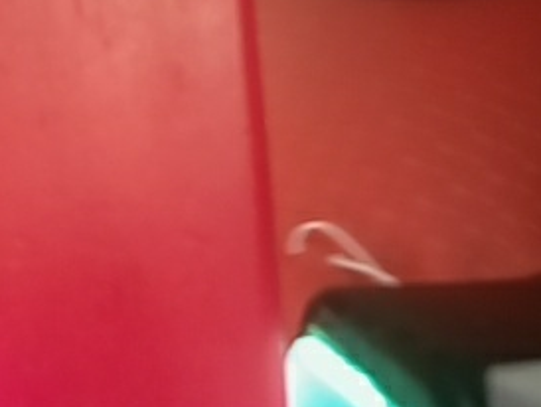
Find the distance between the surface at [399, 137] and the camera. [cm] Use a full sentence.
Along the camera's viewing axis, the surface at [399, 137] is 19.3 centimetres out.
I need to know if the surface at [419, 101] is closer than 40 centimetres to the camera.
Yes
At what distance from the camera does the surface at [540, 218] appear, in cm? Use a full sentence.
From the viewpoint of this photo, the surface at [540, 218] is 20.4 centimetres away.
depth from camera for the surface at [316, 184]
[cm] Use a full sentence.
The range from the camera to the surface at [316, 184] is 18.6 centimetres.
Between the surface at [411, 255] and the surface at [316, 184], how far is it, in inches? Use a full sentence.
The surface at [316, 184] and the surface at [411, 255] are 1.3 inches apart.
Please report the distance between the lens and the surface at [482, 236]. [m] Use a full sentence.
Relative to the camera, the surface at [482, 236] sits at a depth of 0.198 metres.
